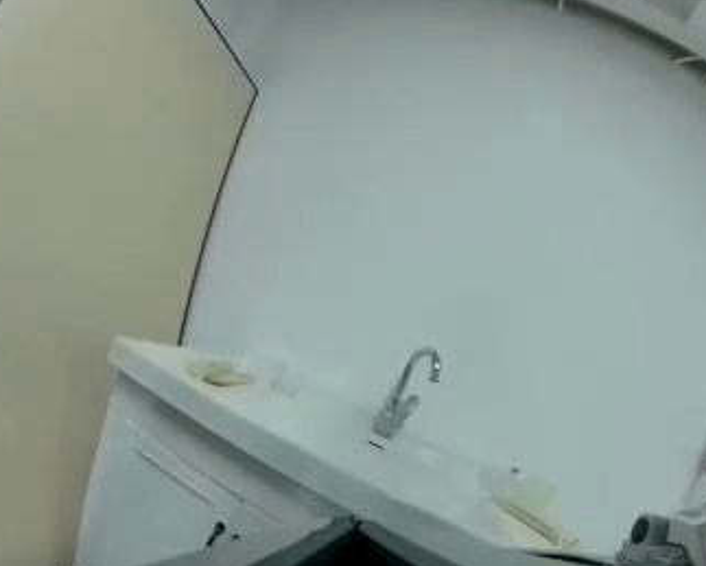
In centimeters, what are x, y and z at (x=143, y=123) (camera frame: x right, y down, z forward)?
(-58.2, -47.9, 84.0)

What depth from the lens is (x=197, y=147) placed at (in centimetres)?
106.3

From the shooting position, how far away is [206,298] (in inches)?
42.67

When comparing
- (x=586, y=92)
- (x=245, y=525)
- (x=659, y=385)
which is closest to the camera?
(x=245, y=525)

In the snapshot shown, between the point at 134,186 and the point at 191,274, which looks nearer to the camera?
the point at 134,186

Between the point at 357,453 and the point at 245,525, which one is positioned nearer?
the point at 245,525

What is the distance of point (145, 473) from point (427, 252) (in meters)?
0.891

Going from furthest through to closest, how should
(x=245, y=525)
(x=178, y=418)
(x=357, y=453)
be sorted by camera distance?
1. (x=357, y=453)
2. (x=178, y=418)
3. (x=245, y=525)

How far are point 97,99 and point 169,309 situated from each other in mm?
644

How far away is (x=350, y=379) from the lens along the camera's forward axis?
908 millimetres

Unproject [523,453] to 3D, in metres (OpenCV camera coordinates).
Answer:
(0.469, 0.442, 0.747)

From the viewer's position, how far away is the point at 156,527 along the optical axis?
0.445 m

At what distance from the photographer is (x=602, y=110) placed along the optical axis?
1002 millimetres

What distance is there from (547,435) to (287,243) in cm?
96.8

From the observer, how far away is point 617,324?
2.607 feet

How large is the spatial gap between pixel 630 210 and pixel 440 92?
0.744 m

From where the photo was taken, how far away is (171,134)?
946 millimetres

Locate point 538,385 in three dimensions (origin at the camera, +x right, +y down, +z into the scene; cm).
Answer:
(51.0, 26.0, 79.4)

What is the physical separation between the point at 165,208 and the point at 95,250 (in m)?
0.271

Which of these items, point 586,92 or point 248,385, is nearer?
point 248,385

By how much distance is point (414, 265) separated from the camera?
966mm

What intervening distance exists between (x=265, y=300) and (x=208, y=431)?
587mm

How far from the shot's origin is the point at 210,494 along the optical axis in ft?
1.480
